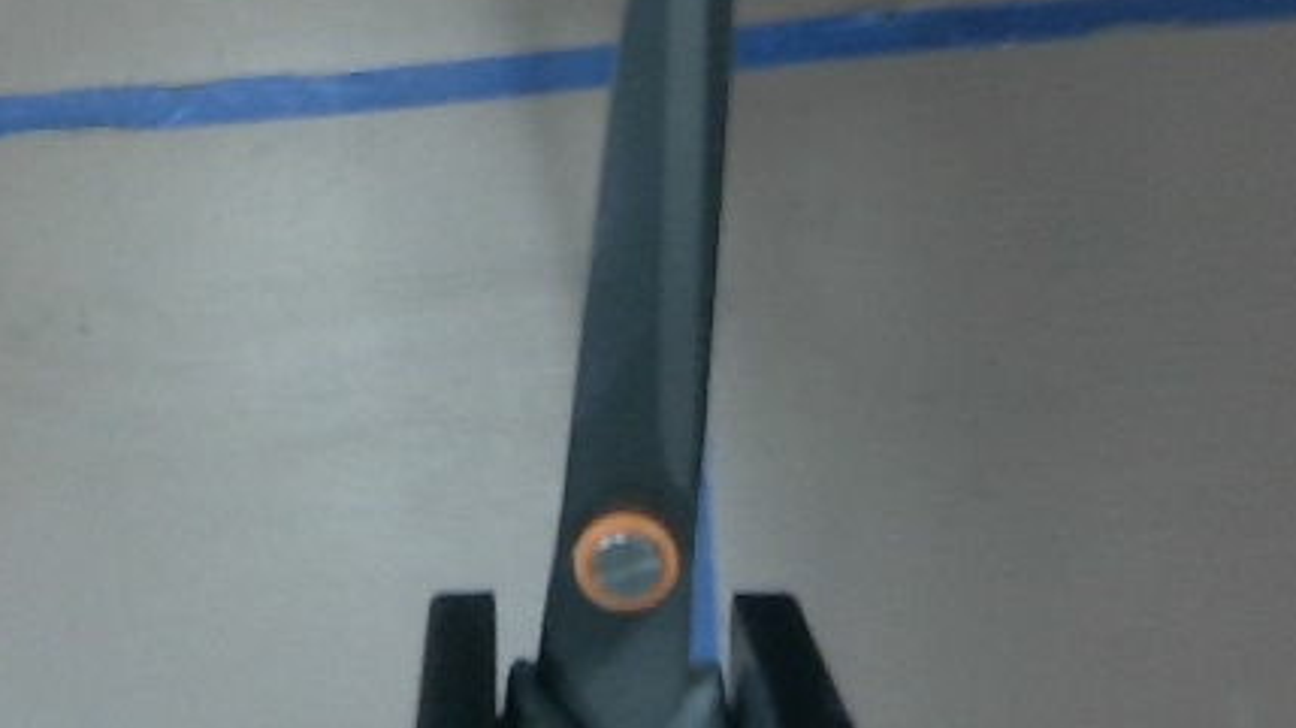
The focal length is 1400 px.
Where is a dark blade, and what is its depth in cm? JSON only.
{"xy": [611, 669], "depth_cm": 15.1}
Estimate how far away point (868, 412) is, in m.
0.33
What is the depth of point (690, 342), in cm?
14.7
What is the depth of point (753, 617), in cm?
15.0
